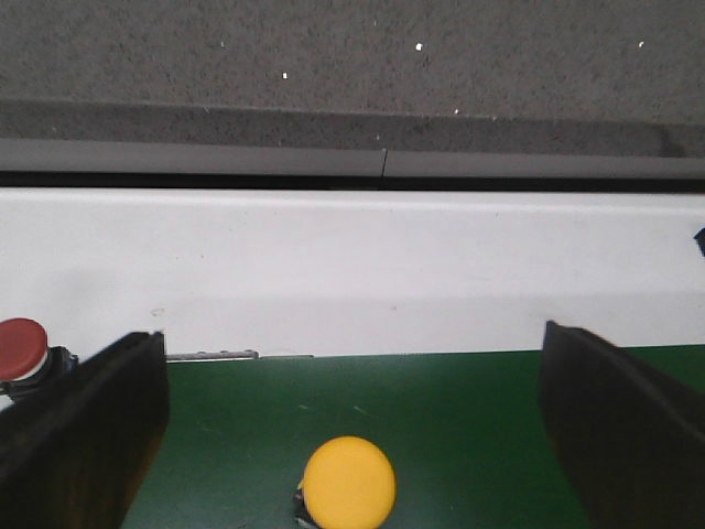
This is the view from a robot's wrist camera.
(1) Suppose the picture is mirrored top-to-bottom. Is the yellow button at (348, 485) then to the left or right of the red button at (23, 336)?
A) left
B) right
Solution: B
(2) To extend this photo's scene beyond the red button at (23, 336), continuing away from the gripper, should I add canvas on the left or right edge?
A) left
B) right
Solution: A
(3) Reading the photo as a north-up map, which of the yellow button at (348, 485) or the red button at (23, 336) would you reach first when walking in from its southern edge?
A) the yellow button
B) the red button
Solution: A
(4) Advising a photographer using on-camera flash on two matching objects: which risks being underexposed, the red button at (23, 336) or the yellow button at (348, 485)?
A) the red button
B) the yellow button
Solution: A
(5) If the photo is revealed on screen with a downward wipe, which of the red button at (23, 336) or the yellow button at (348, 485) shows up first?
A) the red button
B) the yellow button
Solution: A
